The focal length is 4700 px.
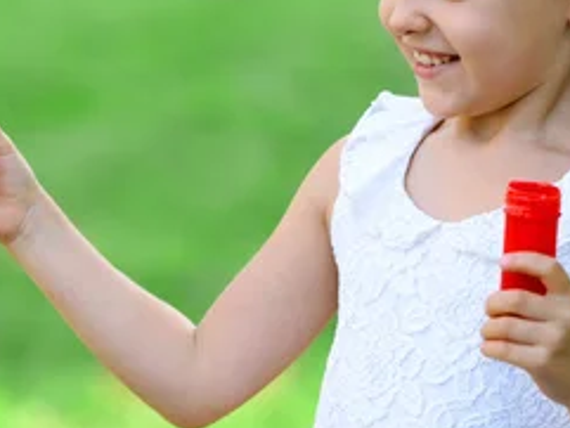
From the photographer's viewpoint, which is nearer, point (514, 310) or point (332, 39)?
point (514, 310)

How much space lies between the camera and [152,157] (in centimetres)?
1361

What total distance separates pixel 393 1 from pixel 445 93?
98mm

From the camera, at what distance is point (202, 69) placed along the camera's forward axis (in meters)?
15.2

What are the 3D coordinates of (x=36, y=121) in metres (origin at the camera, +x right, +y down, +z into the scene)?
(-0.75, -0.28, 14.26)

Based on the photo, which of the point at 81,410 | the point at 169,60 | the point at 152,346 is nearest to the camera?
the point at 152,346

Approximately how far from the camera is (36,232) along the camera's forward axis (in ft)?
15.6

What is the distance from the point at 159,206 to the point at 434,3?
8514 mm

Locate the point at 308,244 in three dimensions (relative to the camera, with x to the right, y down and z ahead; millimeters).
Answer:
(23, 30, 4662)

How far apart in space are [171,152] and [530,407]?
946 cm

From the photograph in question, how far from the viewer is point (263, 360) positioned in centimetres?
467

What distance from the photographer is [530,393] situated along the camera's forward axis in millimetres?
4236

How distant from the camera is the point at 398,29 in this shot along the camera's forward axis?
13.8ft

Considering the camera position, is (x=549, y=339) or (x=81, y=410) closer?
(x=549, y=339)

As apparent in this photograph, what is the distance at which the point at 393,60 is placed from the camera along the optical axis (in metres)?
15.0

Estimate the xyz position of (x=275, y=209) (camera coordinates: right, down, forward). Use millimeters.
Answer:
(-25, -12, 12314)

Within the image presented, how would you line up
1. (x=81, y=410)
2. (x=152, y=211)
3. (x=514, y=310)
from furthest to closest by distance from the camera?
(x=152, y=211), (x=81, y=410), (x=514, y=310)

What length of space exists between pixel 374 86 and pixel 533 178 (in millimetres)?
10038

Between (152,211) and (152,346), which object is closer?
(152,346)

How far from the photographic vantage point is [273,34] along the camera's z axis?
51.5 feet

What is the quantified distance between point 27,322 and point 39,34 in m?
5.34

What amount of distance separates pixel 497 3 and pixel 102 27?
12171 mm

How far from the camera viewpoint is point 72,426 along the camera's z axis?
943 centimetres
